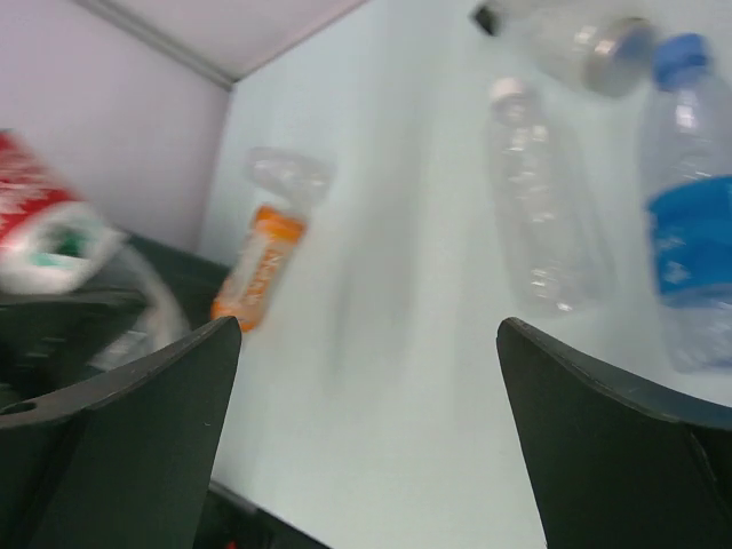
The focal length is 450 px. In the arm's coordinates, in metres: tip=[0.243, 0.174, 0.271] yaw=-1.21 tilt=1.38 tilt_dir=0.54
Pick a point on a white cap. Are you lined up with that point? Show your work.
White cap: pixel (507, 86)
Where the gripper would land, going straight down: (616, 403)
Error right in the picture ≈ -0.013 m
Error up in the picture ≈ 0.267 m
Picture right, in the arm's axes = (cos(yaw), sin(yaw)) = (cos(-1.21), sin(-1.21)) = (0.353, -0.936)
Picture up, in the arm's axes = (-sin(yaw), cos(yaw)) = (0.936, 0.353)
Move = error right × picture right + error up × picture up = -0.013 × (0.353, -0.936) + 0.267 × (0.936, 0.353) = (0.245, 0.106) m
New position = tip + move = (0.243, 0.174) + (0.245, 0.106) = (0.488, 0.280) m
Distance to move = √(0.245² + 0.106²) = 0.267 m
Lined up (within 0.02 m)? 0.267 ≥ 0.02, so no
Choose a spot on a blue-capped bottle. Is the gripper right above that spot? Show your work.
Blue-capped bottle: pixel (687, 128)
Where the gripper would land, going straight down: (616, 403)
Error right in the picture ≈ 0.093 m
Error up in the picture ≈ 0.155 m
Picture right, in the arm's axes = (cos(yaw), sin(yaw)) = (cos(-1.21), sin(-1.21)) = (0.353, -0.936)
Picture up, in the arm's axes = (-sin(yaw), cos(yaw)) = (0.936, 0.353)
Move = error right × picture right + error up × picture up = 0.093 × (0.353, -0.936) + 0.155 × (0.936, 0.353) = (0.178, -0.032) m
New position = tip + move = (0.243, 0.174) + (0.178, -0.032) = (0.421, 0.142) m
Distance to move = √(0.178² + (-0.032)²) = 0.181 m
Lined up (within 0.02 m)? 0.181 ≥ 0.02, so no
